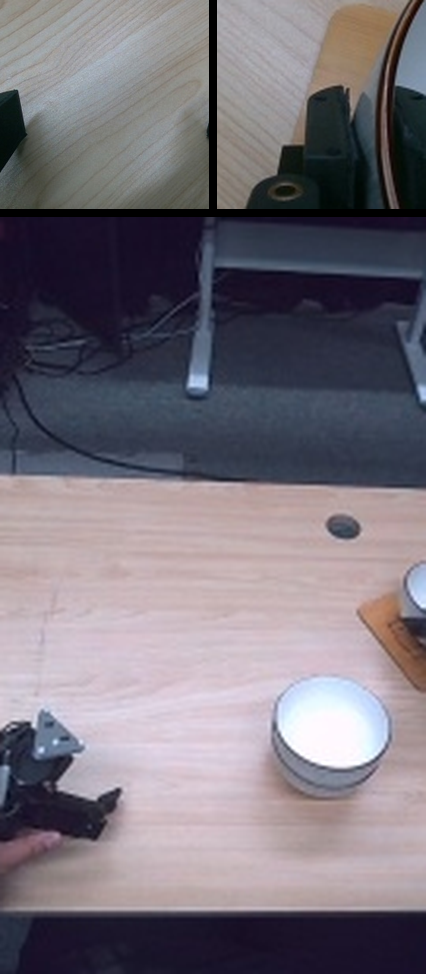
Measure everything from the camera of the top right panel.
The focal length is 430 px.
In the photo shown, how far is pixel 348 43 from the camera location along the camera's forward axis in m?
0.17

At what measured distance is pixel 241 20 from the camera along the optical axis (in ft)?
0.56

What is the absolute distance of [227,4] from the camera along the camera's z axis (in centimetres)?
17.4

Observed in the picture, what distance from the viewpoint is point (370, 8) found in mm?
175

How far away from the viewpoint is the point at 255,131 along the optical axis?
0.15 meters

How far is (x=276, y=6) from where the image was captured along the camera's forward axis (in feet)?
0.57

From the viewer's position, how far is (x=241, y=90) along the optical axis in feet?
0.52

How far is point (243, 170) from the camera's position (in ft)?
0.48
